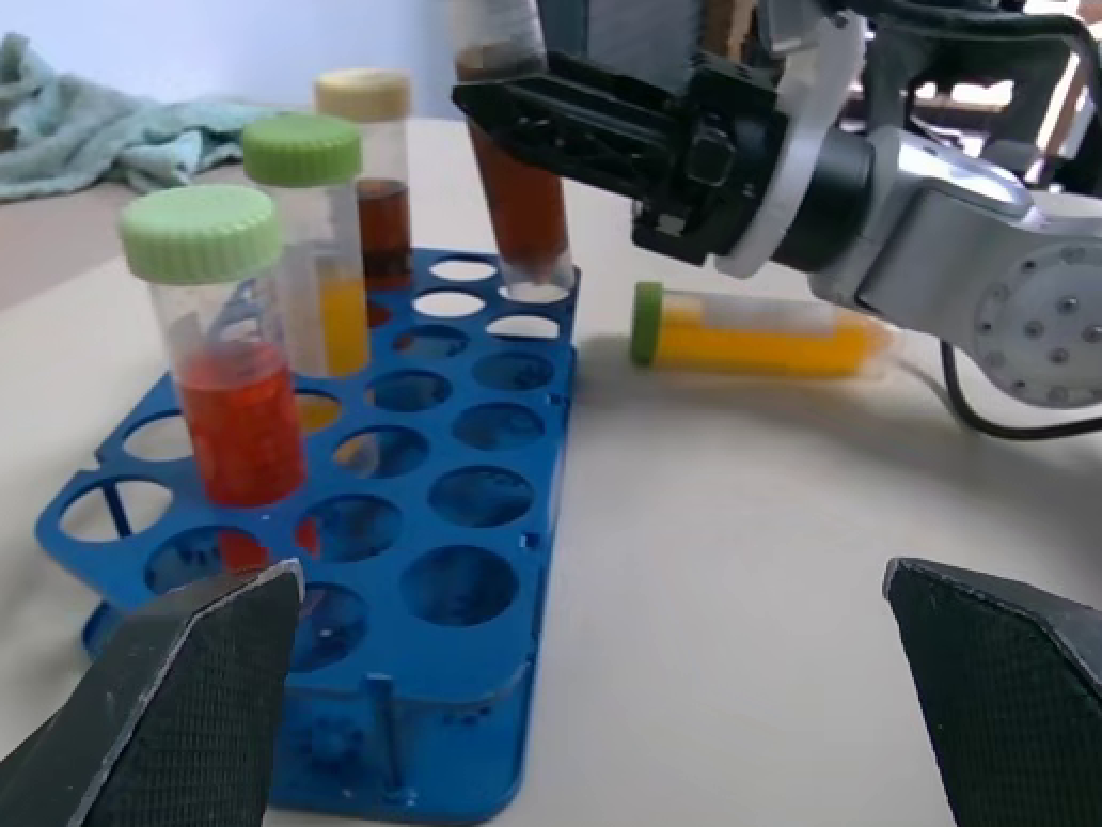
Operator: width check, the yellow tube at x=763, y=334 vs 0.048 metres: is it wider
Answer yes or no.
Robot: No.
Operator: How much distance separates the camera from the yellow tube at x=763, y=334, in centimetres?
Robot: 36.1 centimetres.
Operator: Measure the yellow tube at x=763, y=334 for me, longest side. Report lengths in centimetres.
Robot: 10.9 centimetres.
